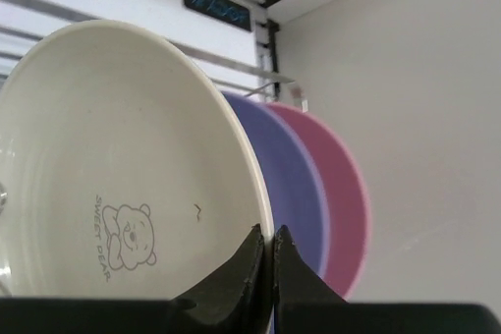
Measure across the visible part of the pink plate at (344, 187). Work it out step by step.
True size ≈ 13.1 cm
Edge pixels: (306, 113), (358, 276)
Apparent size = √((358 − 306)² + (276 − 113)²) = 171 px
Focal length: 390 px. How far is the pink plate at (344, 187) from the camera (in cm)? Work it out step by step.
Depth = focal length × true size ÷ apparent size = 390 × 13.1 ÷ 171 = 29.9 cm
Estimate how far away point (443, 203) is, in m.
0.462
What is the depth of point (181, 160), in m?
0.173
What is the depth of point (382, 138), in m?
0.508
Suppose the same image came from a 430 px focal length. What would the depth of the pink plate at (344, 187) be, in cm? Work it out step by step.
Depth = focal length × true size ÷ apparent size = 430 × 13.1 ÷ 171 = 32.9 cm
